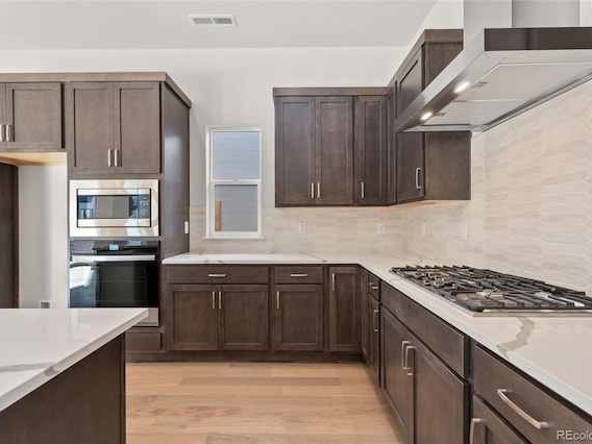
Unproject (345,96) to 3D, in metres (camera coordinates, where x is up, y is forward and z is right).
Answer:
(1.17, 3.63, 0.46)

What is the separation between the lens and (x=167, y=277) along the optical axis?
3336 millimetres

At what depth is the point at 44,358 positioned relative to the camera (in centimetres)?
93

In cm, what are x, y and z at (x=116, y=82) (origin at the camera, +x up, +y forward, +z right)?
(119, 330, -154)

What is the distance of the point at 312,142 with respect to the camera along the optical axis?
143 inches

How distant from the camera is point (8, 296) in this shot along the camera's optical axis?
3839 mm

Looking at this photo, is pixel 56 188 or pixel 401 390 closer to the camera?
pixel 401 390

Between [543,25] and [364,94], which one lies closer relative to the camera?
[543,25]

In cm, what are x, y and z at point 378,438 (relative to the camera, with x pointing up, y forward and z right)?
(-124, 223, 47)

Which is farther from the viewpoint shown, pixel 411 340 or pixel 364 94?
pixel 364 94

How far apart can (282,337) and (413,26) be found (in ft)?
9.99

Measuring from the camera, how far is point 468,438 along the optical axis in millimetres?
1277

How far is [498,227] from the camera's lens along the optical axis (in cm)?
233

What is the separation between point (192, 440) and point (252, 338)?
1.21 metres

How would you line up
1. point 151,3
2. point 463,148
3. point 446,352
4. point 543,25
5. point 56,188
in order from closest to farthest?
1. point 446,352
2. point 543,25
3. point 463,148
4. point 151,3
5. point 56,188

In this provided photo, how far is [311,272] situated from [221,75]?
2.25 metres

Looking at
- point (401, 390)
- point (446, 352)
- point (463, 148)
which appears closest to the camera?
point (446, 352)

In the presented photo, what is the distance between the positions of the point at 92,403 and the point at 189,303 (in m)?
2.11

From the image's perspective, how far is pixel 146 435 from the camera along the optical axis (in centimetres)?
225

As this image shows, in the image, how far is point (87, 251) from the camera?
3309mm

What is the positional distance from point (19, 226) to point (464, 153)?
4.19 m

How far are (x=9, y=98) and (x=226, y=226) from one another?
219 cm

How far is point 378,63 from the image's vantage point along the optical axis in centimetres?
399
